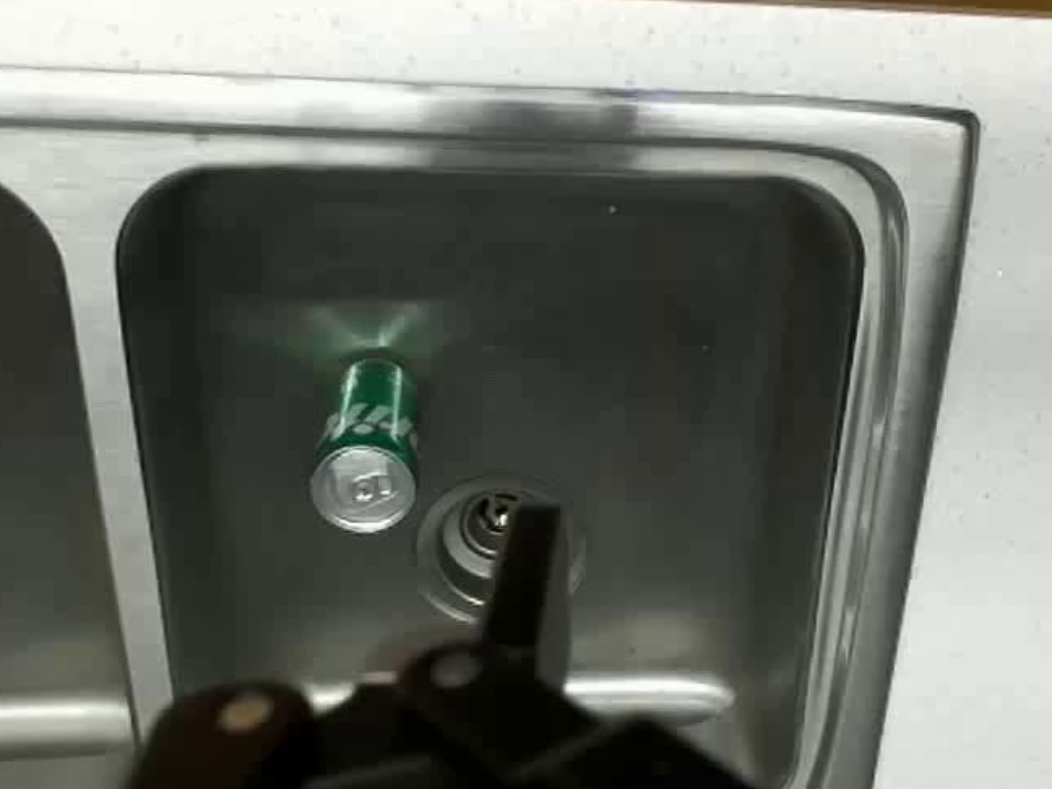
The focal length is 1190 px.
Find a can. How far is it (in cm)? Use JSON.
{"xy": [366, 461], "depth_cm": 64.4}
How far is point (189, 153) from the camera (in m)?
0.534
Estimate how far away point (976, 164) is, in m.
0.585
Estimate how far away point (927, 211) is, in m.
0.587
